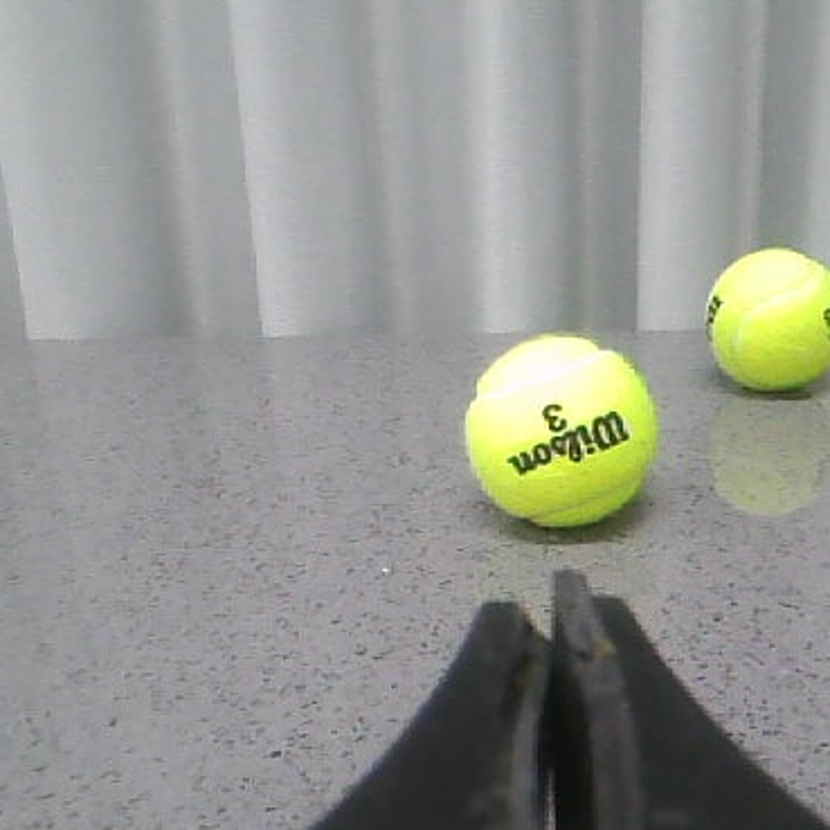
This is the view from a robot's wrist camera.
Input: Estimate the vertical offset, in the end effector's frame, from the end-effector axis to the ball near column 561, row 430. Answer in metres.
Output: 0.055 m down
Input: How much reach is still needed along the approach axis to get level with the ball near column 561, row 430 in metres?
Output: around 0.237 m
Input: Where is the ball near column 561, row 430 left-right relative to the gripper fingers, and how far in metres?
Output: 0.009 m to the right
